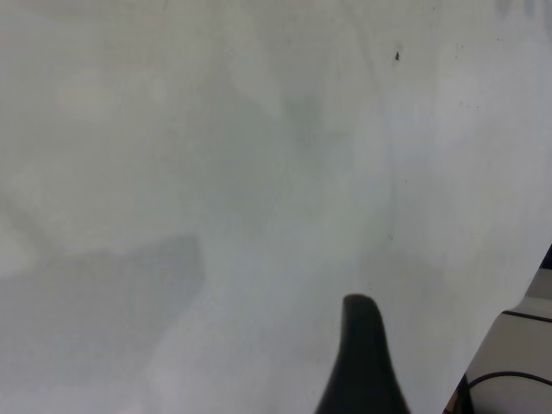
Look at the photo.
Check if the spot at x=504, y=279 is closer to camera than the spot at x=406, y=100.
no
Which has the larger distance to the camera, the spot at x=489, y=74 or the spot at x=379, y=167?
the spot at x=489, y=74
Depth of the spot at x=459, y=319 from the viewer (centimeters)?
about 37.8 cm
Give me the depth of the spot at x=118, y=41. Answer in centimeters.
about 16.9 cm
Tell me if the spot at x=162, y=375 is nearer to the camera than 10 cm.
no
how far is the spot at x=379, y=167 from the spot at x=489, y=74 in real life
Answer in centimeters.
about 15.6 cm
